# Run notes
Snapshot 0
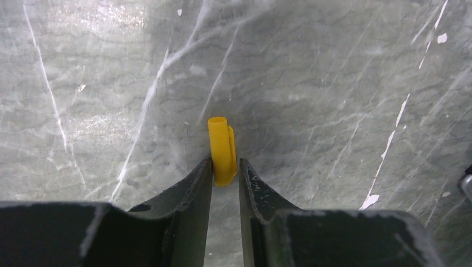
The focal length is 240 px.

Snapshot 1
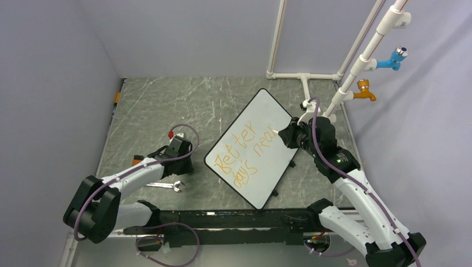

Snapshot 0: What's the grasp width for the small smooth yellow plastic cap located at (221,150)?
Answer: 15 mm.
